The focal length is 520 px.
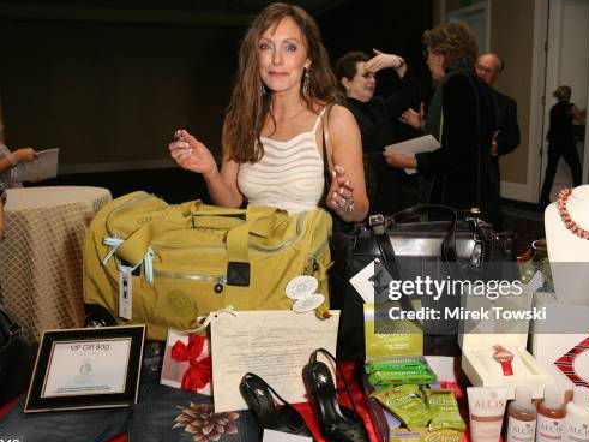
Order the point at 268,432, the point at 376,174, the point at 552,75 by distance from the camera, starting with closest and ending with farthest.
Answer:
the point at 268,432, the point at 376,174, the point at 552,75

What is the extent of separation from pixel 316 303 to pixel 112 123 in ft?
37.6

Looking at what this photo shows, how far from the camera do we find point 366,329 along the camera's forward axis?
995 millimetres

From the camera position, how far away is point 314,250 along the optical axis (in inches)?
42.4

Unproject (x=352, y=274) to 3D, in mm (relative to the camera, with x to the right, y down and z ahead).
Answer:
(114, 106, 1031)

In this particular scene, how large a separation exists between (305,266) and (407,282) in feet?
0.67

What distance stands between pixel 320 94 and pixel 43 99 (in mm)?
10878

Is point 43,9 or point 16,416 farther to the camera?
point 43,9

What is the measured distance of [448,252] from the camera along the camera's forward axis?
1030 mm

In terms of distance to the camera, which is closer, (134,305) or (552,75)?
(134,305)

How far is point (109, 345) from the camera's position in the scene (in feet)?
3.47

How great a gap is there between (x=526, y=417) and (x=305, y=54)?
110 cm

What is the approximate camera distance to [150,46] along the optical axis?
11397 millimetres

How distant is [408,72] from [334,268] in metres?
1.77

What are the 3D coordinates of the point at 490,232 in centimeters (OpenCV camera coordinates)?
(38, 2, 101)

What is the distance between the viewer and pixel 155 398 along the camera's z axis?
104 cm

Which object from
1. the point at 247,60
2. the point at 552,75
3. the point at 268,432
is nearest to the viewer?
the point at 268,432

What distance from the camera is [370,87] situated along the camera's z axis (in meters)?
2.50

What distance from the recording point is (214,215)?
1191 mm

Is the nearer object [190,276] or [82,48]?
[190,276]

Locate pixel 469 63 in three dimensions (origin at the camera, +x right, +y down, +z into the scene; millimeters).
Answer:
(805, -725, 2369)

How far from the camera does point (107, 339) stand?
3.49ft

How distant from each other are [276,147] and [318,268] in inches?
21.9
